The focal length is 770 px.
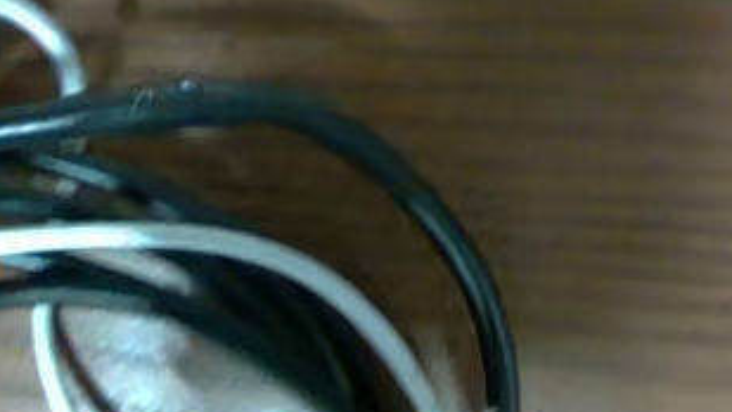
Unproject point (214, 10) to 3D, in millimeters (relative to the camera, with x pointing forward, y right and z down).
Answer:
(120, -24, -31)

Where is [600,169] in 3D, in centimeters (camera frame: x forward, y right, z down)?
(12.5, 3.6, -0.6)

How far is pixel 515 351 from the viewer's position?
12.6 centimetres

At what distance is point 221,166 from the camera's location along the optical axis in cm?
12.1

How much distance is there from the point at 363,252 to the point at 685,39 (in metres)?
0.06

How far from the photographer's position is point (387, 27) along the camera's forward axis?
0.398ft

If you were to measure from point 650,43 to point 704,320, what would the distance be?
4.4cm

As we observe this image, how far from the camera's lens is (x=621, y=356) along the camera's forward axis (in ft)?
0.42

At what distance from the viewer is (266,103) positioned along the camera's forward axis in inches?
4.43

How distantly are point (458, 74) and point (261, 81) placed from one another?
3.1 cm

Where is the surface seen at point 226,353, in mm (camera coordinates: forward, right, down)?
(124, -23, 24)

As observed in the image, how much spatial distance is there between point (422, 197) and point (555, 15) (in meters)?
0.04

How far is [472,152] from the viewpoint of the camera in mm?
123

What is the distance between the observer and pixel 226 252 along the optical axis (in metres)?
0.11

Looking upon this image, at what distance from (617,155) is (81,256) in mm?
83

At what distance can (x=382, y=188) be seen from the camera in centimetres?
12.2

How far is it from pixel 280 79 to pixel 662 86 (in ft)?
0.19

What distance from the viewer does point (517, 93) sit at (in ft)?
0.40
